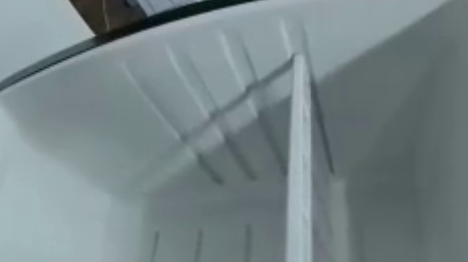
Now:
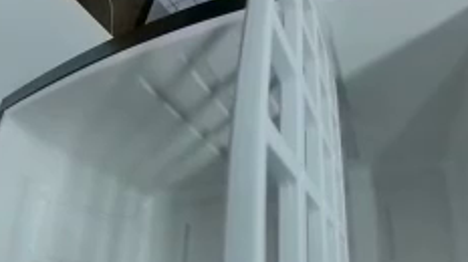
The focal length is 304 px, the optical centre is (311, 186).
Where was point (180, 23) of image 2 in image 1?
moved
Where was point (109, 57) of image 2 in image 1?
moved
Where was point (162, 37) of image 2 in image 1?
moved
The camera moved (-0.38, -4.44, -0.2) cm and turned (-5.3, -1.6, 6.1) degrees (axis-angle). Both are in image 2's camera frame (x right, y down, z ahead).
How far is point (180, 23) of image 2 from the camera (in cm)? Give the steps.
In image 1: it moved, so can't triangulate
Estimated depth: about 14.8 cm
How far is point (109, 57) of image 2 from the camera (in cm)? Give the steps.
In image 1: it moved, so can't triangulate
Estimated depth: about 15.1 cm
